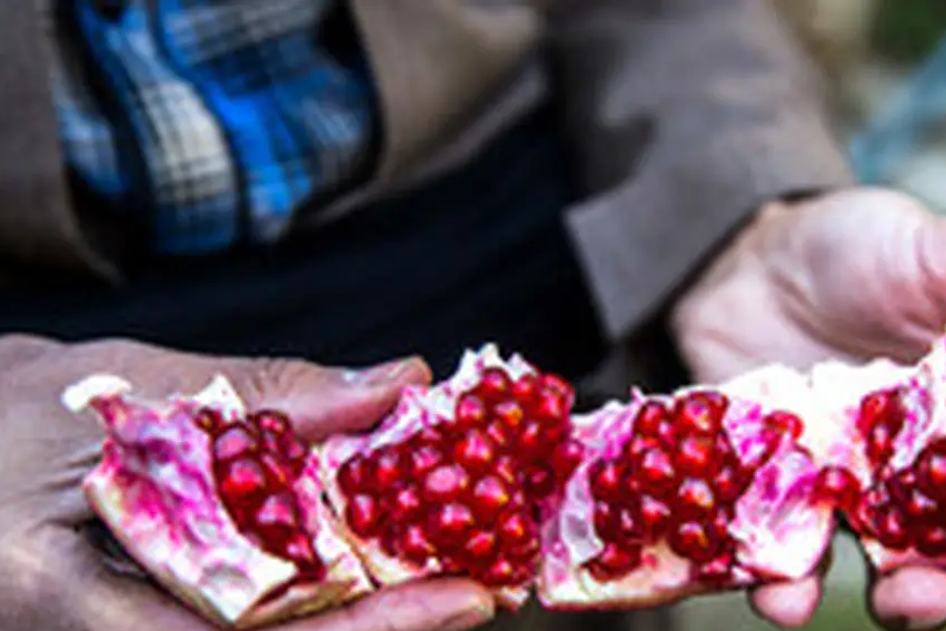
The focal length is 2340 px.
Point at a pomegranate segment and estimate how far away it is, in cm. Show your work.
Location: (217, 503)
Opposite edges: (73, 386), (337, 602)
Span in pixels = sqrt((337 - 73)^2 + (602 - 386)^2) = 341 px
Physical span ≈ 7.2 cm
Distance = focal length * physical span / span in pixels = 2340 * 7.2 / 341 = 49.4 cm
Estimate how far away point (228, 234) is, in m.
0.561
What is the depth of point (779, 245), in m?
0.617
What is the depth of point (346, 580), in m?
0.503
